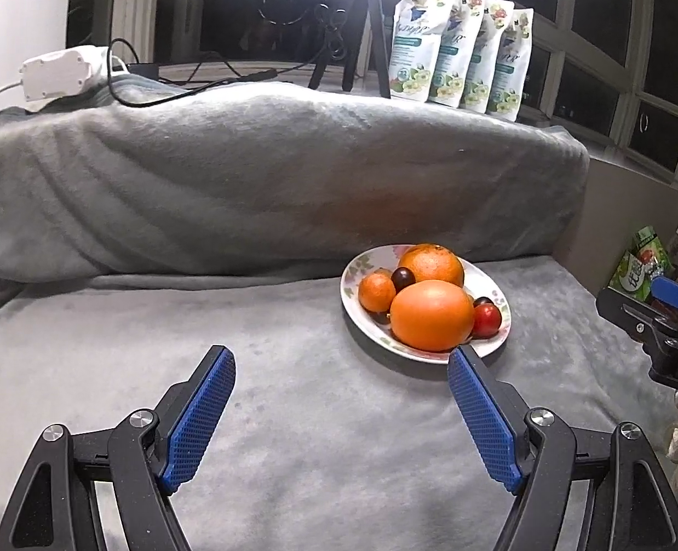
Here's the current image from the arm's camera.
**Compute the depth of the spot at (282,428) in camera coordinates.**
9.0 in or so.

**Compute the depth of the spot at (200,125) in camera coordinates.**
9.7 in or so.

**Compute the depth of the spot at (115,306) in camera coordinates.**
11.6 in or so.

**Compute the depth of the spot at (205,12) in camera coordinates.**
28.7 in or so.

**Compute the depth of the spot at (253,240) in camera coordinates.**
12.8 in or so.

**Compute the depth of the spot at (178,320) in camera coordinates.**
11.7 in or so.

